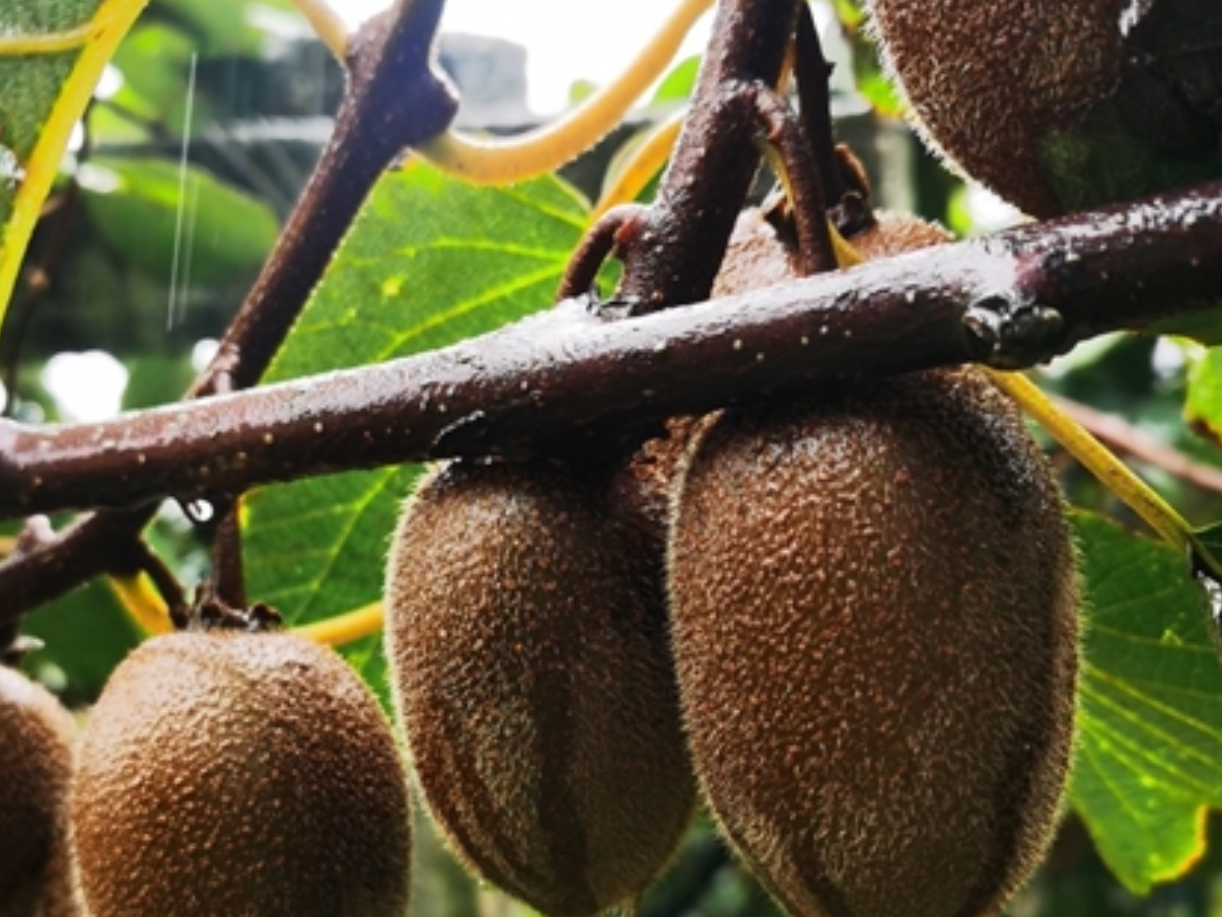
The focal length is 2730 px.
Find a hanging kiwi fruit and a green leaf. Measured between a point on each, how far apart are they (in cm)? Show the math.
Hanging kiwi fruit: at (874, 643), depth ~ 25.8 cm
Green leaf: at (389, 315), depth ~ 37.0 cm
Difference across the image ~ 6.3 cm
Depth difference = 37.0 - 25.8 = 11.2 cm
Total distance = sqrt(difference across the image**2 + depth difference**2) = sqrt(6.3**2 + 11.2**2) = 12.9 cm
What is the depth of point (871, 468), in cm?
25.7
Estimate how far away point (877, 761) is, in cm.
25.9
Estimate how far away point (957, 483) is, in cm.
25.8
